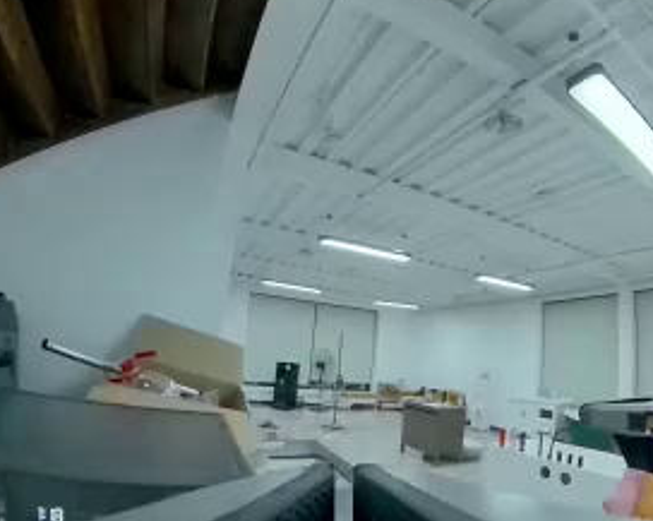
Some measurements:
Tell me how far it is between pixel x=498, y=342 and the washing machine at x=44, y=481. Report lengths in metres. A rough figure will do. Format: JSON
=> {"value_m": 5.7}
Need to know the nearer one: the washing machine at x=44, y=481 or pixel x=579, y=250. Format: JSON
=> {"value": "washing machine at x=44, y=481"}
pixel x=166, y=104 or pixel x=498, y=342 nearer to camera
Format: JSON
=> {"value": "pixel x=166, y=104"}
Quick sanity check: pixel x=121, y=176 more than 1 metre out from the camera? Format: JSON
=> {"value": true}
